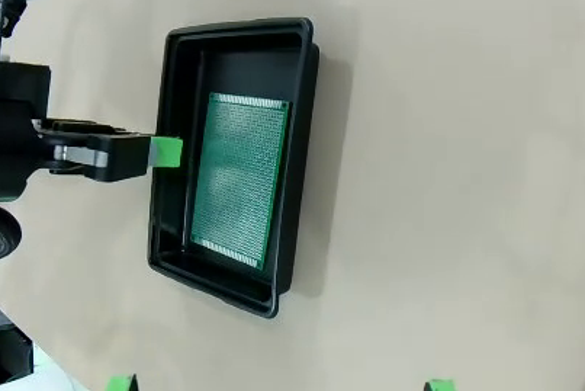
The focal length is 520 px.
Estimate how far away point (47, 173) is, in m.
0.584
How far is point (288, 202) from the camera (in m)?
0.321
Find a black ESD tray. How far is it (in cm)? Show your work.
Position in the image: (254, 57)
Opposite edges: (216, 296), (245, 23)
Apparent span = √((245 − 216)² + (296 − 23)²) = 275 px
Physical span ≈ 18.9 cm
Distance from the camera = focal length × physical span ÷ apparent span = 520 × 18.9 ÷ 275 = 35.7 cm
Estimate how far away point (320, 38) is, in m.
0.324
